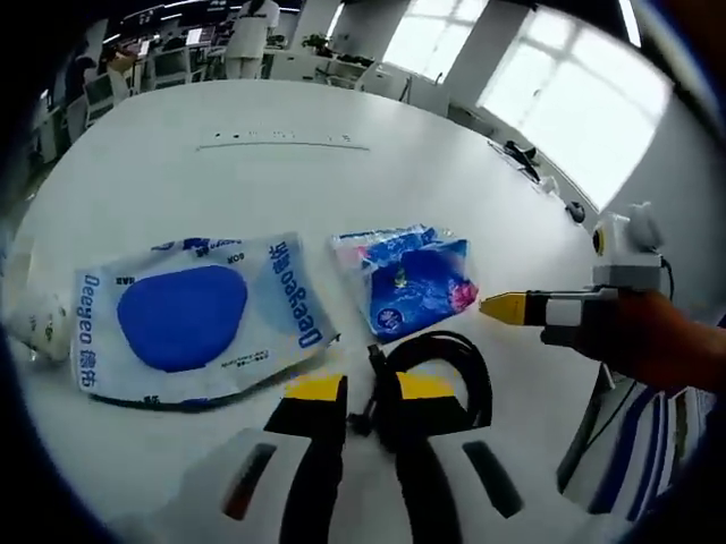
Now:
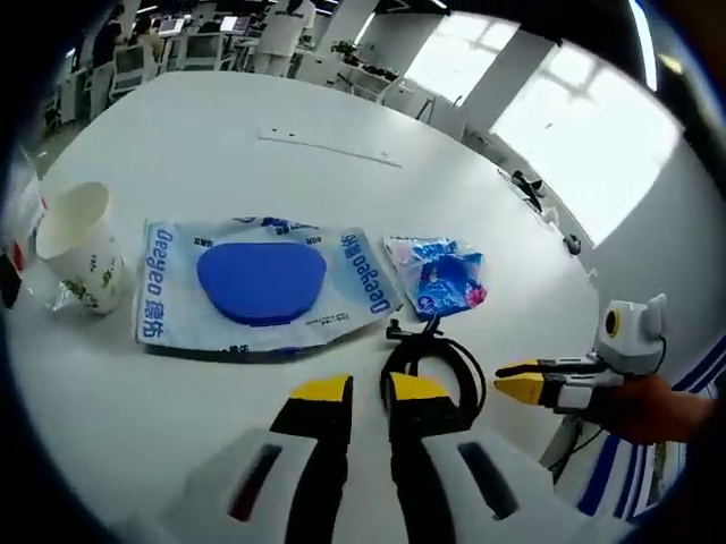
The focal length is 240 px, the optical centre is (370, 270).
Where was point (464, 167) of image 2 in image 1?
[448, 142]
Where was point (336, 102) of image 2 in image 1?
[297, 92]
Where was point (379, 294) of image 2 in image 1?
[308, 321]
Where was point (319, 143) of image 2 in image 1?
[267, 139]
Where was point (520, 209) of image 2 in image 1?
[514, 180]
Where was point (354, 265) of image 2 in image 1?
[282, 283]
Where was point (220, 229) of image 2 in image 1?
[140, 262]
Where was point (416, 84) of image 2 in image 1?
[395, 67]
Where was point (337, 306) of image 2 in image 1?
[259, 341]
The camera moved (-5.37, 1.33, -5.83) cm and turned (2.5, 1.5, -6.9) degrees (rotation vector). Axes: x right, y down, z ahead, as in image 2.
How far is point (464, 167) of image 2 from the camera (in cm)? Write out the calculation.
In image 1: (448, 142)
Lens distortion: too large to triangulate
Estimated depth ≈ 74.2 cm
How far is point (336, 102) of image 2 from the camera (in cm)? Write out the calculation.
In image 1: (297, 92)
Lens distortion: too large to triangulate
Estimated depth ≈ 60.0 cm
